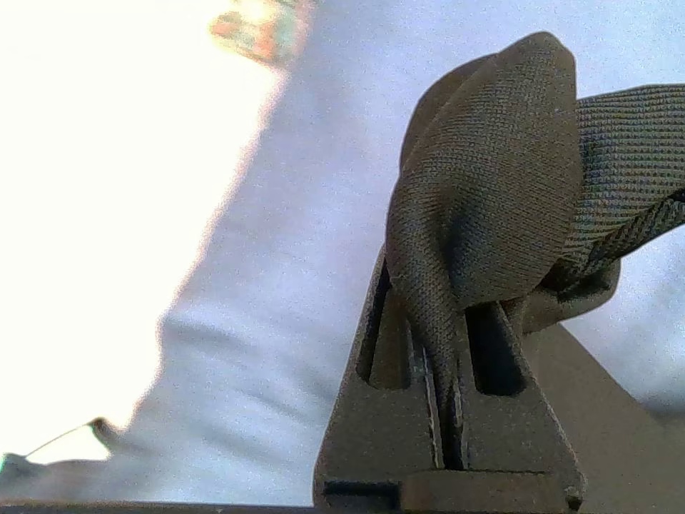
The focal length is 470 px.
From the surface at 630,278, how far is the surface at 370,214?
Answer:
That's roughly 11.4 centimeters.
Depth of the surface at 672,360 from the viewer?
Answer:
Depth: 18.5 centimeters.
Give me the range from the camera to the surface at 612,37.
Answer:
17.7 centimeters, roughly.
Give me the depth of the surface at 643,339.
Answer:
About 18.9 centimeters.
Checking: how far is the surface at 643,339 from the surface at 672,360?
Answer:
About 1.5 centimeters.
How far off is the surface at 630,278 from whoever took this picture?
Answer:
Close to 18.6 centimeters.
i need the depth for the surface at 370,214
Answer:
I'd say 18.5 centimeters.
